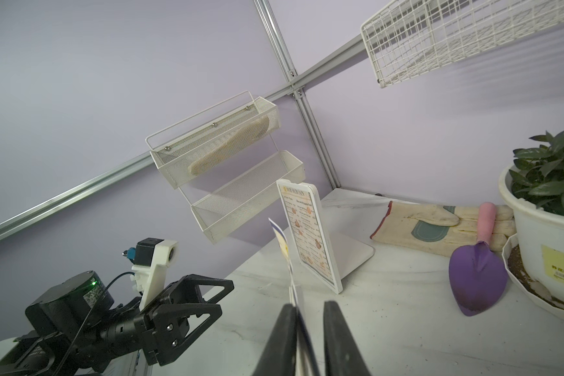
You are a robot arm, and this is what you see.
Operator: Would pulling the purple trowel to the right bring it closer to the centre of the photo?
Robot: No.
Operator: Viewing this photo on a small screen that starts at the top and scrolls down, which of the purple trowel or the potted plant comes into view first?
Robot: The potted plant.
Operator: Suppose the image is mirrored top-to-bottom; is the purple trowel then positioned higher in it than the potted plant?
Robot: Yes.
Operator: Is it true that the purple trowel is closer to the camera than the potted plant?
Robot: No.
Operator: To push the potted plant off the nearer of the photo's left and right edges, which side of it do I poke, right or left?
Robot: Left.
